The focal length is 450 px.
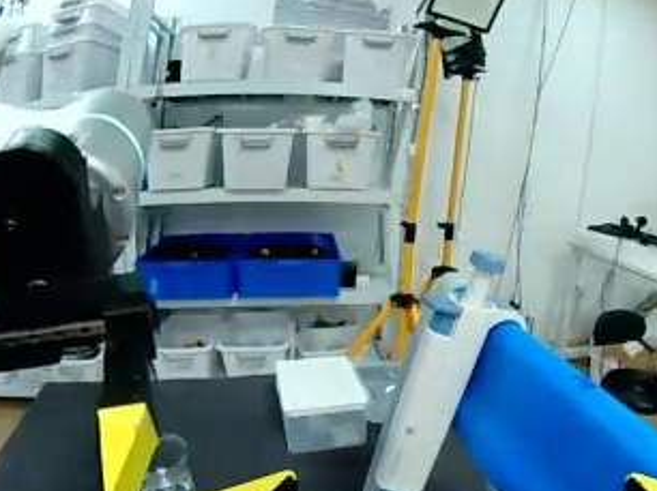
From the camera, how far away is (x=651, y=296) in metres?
2.559

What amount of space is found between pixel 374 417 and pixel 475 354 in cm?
37.4

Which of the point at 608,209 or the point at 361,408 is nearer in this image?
the point at 361,408

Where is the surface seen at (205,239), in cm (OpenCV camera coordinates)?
(-63.1, -4.8, 225.1)

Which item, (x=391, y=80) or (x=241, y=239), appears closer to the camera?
(x=391, y=80)

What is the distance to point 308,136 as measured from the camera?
5.515 ft

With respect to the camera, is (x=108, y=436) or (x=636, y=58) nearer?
(x=108, y=436)

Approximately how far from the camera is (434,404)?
21.7 centimetres

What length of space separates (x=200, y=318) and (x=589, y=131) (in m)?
2.430

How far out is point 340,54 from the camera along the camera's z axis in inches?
71.60

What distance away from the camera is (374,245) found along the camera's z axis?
7.864 ft

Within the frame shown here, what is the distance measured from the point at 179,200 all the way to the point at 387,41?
999mm

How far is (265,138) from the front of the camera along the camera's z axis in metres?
1.633

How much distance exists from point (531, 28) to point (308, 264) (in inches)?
72.79

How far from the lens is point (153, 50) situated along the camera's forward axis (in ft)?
5.966

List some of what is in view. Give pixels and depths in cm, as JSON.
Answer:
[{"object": "white box", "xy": [323, 402], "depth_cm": 51.4}, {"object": "pipette", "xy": [417, 395], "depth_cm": 21.8}]

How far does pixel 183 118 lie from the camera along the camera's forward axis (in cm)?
210.6

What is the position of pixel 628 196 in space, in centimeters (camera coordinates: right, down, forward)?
(191.7, -39.6, 250.2)
